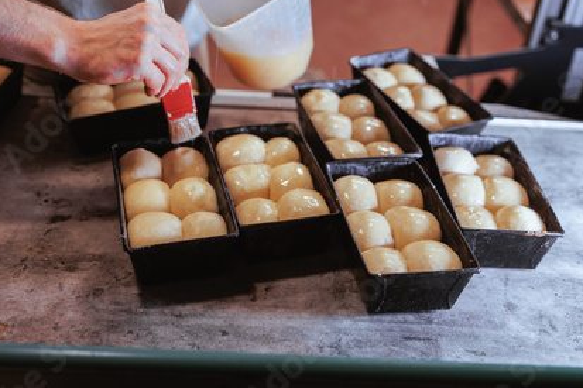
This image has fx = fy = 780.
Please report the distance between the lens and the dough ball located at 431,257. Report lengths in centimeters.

Approx. 61.8 centimeters

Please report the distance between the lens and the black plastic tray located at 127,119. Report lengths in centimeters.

Approx. 75.0 centimeters

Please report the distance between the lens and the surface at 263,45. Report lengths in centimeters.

Approx. 77.5 centimeters

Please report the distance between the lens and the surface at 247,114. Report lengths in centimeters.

Approx. 86.7 centimeters

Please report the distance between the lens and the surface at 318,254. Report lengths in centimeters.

Approx. 67.4 centimeters

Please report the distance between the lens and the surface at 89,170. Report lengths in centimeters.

Approx. 75.7 centimeters

